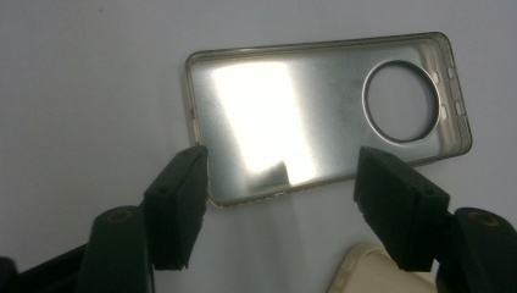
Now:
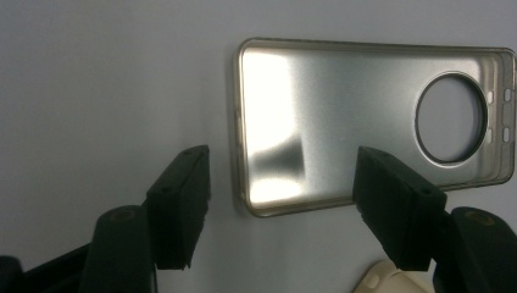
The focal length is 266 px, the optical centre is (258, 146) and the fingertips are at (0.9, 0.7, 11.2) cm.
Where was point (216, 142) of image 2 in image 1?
[179, 143]
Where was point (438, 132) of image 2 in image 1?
[391, 114]
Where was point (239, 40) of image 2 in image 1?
[187, 56]
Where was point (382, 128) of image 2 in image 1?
[334, 116]
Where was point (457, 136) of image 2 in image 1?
[412, 116]
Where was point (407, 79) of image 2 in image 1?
[350, 72]
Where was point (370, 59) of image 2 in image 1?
[311, 57]
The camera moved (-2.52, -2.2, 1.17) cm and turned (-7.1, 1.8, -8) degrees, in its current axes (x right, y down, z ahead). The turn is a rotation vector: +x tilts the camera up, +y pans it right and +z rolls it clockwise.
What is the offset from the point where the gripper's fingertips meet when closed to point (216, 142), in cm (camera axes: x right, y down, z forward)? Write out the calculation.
Match in image 1: (179, 143)
Lens distortion: small
Without the rotation = (179, 143) rotated by (7.1, -1.8, 8) degrees = (172, 98)
Disparity in x = 172 - 216 = -44 px
Pixels from centre = 172 - 258 = -86 px
Depth = (focal length * move right - pixels from centre * move ahead) / disparity = (266 * (-2.52) - (-86) * 1.17) / (-44) = (-670.32 - (-100.62)) / (-44) = -569.7 / (-44) = 12.9 cm
Right of the camera = (x - centre x) * depth / focal length = (216 - 258) * 12.9 / 266 = -2.0 cm
Down from the camera = (y - centre y) * depth / focal length = (142 - 146) * 12.9 / 266 = -0.2 cm
Offset = (right, down, depth) - fingertips = (-2.0, -0.2, 12.9) - (0.9, 0.7, 11.2) = (-2.9, -0.9, 1.7) cm
Between the fingers? no
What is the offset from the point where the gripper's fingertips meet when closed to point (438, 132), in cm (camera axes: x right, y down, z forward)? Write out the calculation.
Match in image 1: (391, 114)
Lens distortion: small
Without the rotation = (391, 114) rotated by (7.1, -1.8, 8) degrees = (388, 99)
Disparity in x = 388 - 438 = -50 px
Pixels from centre = 388 - 258 = 130 px
Depth = (focal length * move right - pixels from centre * move ahead) / disparity = (266 * (-2.52) - 130 * 1.17) / (-50) = (-670.32 - 152.1) / (-50) = -822.42 / (-50) = 16.4 cm
Right of the camera = (x - centre x) * depth / focal length = (438 - 258) * 16.4 / 266 = 11.1 cm
Down from the camera = (y - centre y) * depth / focal length = (132 - 146) * 16.4 / 266 = -0.9 cm
Offset = (right, down, depth) - fingertips = (11.1, -0.9, 16.4) - (0.9, 0.7, 11.2) = (10.2, -1.6, 5.2) cm
Between the fingers? no
